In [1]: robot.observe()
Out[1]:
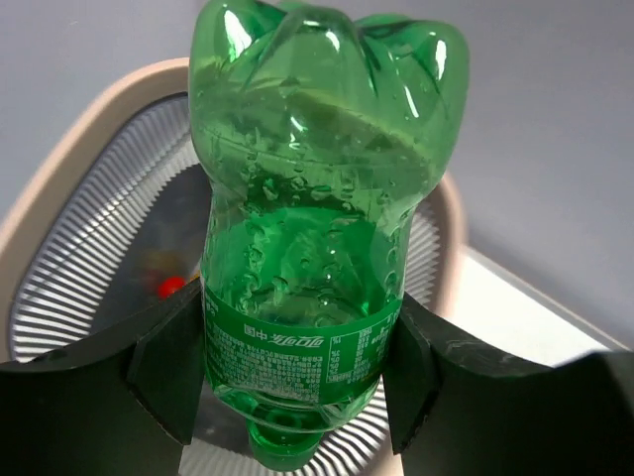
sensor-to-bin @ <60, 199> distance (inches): 9.1
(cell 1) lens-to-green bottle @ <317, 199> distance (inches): 4.0
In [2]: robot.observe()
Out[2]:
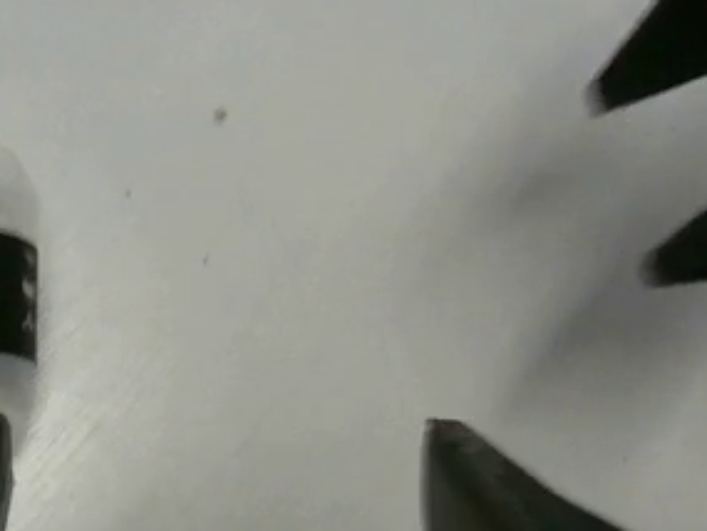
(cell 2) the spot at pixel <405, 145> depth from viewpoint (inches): 18.2
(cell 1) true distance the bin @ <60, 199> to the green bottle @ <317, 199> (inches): 7.8
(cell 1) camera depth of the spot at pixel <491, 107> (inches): 15.4
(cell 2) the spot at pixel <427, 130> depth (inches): 18.4
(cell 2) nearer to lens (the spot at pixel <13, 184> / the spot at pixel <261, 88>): spot at pixel <13, 184>
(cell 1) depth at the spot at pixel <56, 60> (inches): 15.2
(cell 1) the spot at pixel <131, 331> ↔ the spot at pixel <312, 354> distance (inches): 1.8
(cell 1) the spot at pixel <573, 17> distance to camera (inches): 11.5
